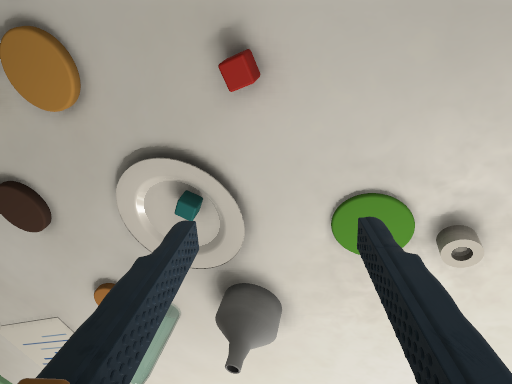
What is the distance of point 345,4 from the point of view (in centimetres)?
29.4

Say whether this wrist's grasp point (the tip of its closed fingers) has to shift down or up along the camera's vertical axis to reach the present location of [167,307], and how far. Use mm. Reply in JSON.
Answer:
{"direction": "down", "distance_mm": 22}

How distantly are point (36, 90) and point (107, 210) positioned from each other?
19.8 cm

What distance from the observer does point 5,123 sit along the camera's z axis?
475 mm

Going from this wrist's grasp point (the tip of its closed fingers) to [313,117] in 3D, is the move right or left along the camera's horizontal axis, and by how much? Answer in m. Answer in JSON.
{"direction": "right", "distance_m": 0.053}

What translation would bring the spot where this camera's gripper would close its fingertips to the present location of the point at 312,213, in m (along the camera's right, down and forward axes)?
(0.064, 0.007, 0.262)

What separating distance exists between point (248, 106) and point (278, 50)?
6.9 cm

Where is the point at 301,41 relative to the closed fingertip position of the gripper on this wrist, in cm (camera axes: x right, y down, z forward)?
(3.5, -16.9, 15.3)

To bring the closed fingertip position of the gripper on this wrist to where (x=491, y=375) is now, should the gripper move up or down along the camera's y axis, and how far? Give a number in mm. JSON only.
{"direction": "down", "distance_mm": 19}

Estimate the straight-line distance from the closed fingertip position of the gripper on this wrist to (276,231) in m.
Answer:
0.30

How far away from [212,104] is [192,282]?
331mm

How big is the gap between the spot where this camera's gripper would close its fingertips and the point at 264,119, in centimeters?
23.2

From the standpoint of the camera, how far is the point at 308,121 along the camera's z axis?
0.36 meters

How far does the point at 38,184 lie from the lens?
0.53m

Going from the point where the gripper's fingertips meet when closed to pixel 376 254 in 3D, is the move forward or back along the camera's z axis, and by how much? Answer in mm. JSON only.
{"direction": "back", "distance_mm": 39}

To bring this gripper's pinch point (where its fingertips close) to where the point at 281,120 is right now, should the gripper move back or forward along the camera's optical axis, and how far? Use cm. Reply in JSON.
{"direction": "forward", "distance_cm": 20.2}

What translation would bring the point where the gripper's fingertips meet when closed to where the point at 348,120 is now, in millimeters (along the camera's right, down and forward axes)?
(89, -98, 184)

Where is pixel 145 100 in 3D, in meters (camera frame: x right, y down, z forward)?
(-0.135, -0.112, 0.398)

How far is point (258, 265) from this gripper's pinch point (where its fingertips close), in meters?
0.35

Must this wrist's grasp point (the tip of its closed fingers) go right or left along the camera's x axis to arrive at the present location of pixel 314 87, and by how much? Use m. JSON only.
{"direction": "right", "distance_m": 0.051}
